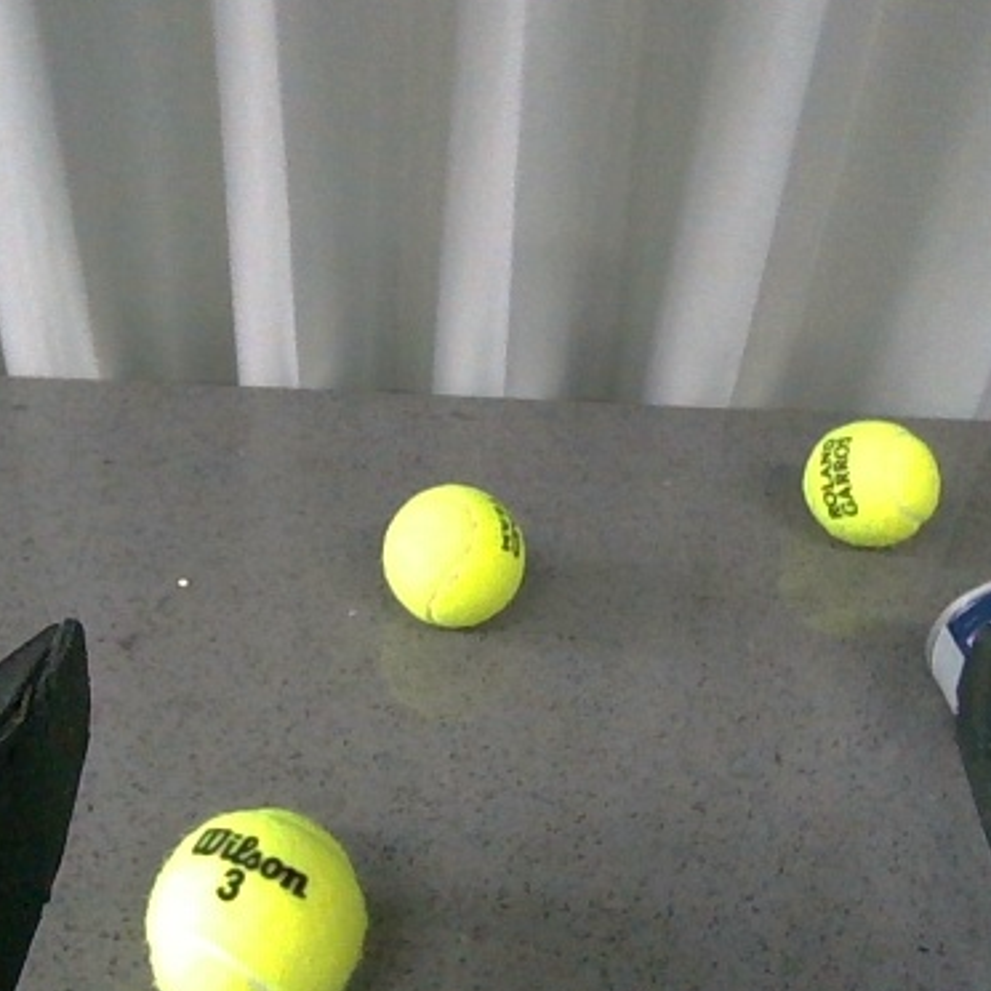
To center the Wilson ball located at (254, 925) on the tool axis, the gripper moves 2 in left and 8 in down.
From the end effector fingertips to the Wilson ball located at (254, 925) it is 10 in.
